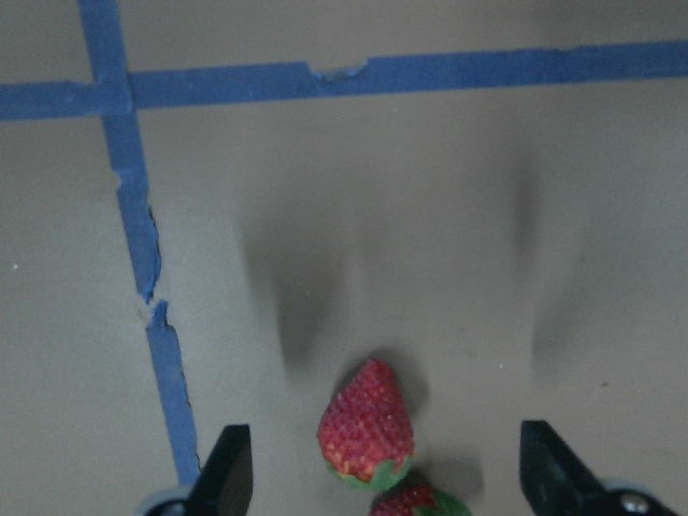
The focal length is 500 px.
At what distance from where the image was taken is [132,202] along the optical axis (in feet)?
0.488

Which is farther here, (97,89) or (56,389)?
(56,389)

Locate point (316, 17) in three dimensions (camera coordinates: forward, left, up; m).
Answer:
(0.134, 0.008, 0.065)

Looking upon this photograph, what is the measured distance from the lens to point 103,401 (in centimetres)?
17.2

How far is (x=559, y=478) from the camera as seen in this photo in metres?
0.120

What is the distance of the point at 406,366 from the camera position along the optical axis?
0.172 meters

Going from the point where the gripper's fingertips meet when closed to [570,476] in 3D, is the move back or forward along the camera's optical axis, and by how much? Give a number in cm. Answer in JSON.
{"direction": "back", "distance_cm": 4.4}

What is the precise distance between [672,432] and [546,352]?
64mm

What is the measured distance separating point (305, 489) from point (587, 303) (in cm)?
12.2

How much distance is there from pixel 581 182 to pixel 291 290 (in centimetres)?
9.5

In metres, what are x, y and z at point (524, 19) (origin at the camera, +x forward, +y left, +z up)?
(0.136, -0.049, 0.065)

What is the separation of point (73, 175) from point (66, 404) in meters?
0.081

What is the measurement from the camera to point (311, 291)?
16.1cm

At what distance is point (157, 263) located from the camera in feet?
0.510

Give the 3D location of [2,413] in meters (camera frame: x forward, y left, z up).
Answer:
(0.172, 0.119, -0.053)

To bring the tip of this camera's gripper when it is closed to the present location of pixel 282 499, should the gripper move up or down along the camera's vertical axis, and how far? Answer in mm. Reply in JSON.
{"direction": "down", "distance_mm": 33}

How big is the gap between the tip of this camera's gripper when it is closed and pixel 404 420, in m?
0.009

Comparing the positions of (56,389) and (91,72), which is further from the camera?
(56,389)

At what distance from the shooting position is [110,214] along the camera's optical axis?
0.150m

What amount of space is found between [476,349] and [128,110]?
13.2 cm

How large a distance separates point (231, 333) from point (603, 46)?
0.461 feet

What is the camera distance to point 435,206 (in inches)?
6.01

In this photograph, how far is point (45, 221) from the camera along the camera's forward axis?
0.150 m

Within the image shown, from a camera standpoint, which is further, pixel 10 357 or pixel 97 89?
pixel 10 357

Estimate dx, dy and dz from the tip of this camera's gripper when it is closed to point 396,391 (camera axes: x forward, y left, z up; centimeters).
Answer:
(0.6, -0.5, 1.4)
